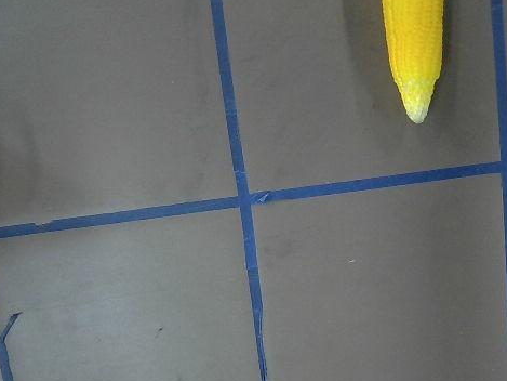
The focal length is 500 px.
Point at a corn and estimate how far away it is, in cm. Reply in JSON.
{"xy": [415, 42], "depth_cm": 38.9}
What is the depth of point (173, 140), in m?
0.439
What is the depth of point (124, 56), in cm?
42.6
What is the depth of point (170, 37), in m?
0.424
